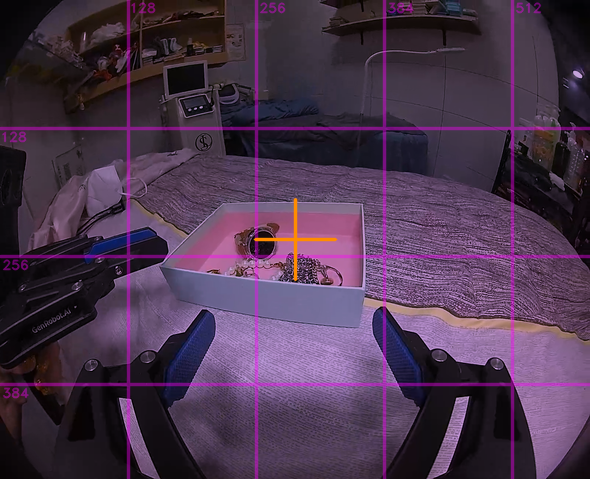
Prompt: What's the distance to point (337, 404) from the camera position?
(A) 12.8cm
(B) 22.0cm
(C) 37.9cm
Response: (A)

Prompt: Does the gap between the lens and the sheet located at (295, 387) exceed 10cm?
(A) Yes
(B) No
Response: (A)

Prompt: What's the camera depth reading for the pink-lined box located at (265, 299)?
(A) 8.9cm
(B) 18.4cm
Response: (B)

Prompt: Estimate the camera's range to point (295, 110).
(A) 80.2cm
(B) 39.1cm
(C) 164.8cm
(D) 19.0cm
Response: (C)

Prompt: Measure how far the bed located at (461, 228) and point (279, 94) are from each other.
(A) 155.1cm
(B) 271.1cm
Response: (B)

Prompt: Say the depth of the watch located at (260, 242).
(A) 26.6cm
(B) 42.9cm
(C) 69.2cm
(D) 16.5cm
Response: (A)

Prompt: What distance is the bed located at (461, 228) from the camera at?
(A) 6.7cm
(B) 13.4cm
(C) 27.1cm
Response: (C)

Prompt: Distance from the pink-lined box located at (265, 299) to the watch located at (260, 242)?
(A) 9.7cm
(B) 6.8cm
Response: (A)

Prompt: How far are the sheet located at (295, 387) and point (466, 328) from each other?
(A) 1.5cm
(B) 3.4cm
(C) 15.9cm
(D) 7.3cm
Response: (C)

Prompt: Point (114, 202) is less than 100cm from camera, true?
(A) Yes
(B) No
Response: (A)

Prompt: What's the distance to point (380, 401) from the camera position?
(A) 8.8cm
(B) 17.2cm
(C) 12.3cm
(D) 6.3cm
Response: (C)

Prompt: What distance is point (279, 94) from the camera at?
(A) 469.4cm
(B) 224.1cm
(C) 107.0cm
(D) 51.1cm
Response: (B)

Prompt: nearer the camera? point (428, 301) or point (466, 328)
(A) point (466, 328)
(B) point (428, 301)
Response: (A)

